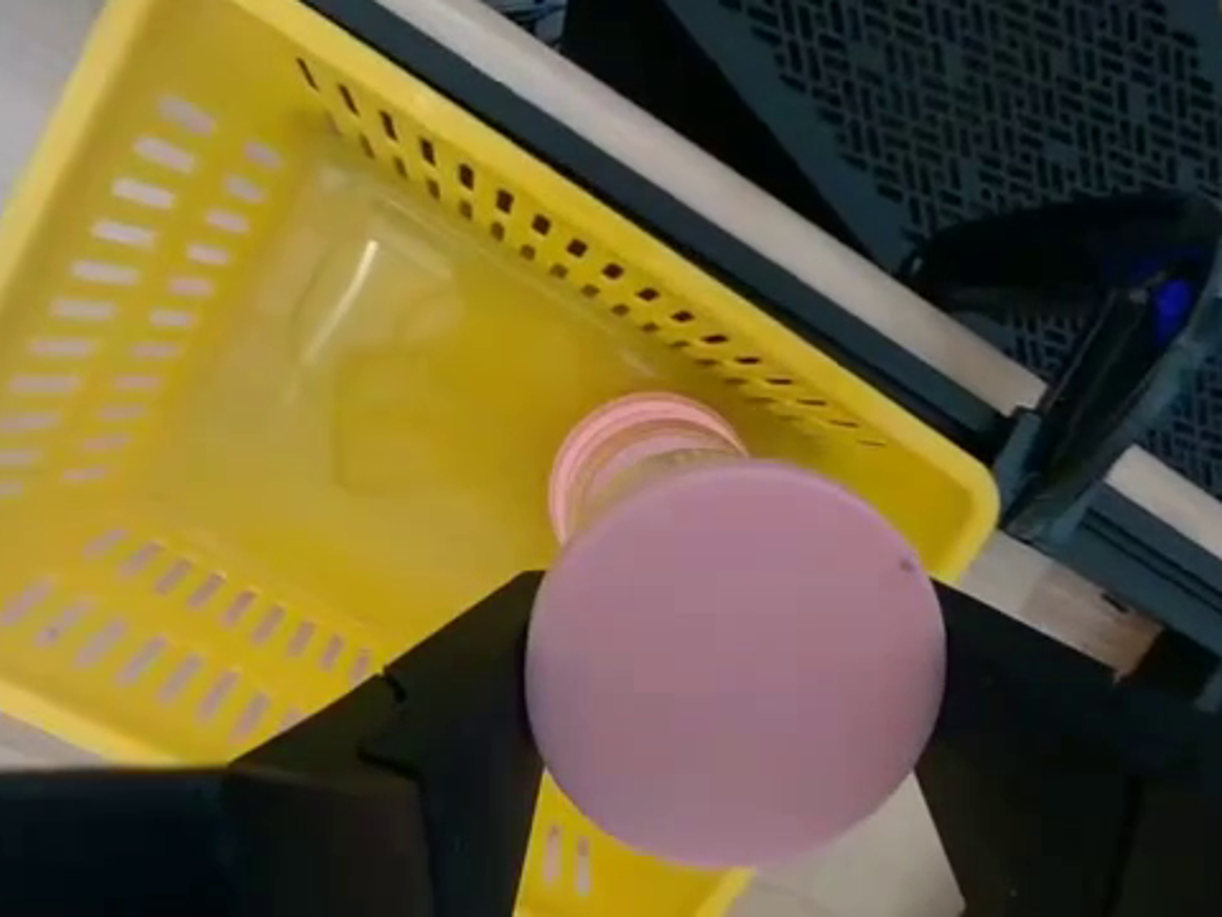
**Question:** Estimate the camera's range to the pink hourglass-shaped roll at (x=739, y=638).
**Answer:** The pink hourglass-shaped roll at (x=739, y=638) sits about 3.3 inches away.

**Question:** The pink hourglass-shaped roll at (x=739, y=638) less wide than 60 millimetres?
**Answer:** Yes.

